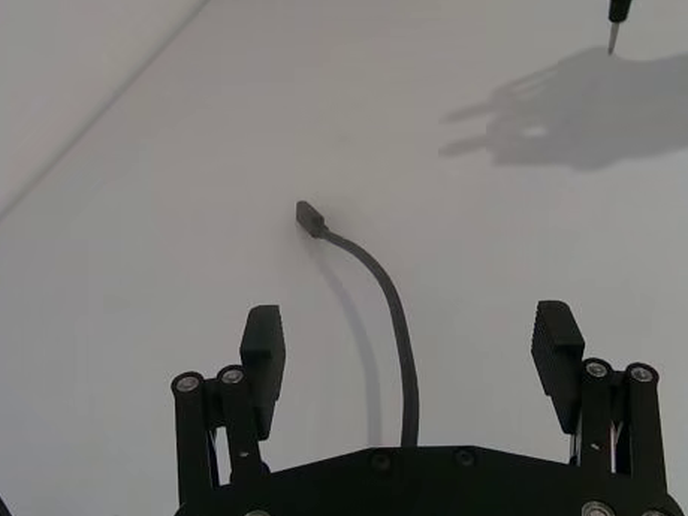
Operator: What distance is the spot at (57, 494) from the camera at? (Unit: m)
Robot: 0.318 metres
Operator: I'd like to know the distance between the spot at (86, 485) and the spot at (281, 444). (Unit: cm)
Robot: 11.0 centimetres
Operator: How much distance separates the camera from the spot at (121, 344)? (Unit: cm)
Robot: 38.3 centimetres
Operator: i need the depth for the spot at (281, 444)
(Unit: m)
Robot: 0.298 metres
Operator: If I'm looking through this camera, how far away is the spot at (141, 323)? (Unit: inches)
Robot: 15.4 inches
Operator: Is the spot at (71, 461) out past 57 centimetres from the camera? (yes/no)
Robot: no
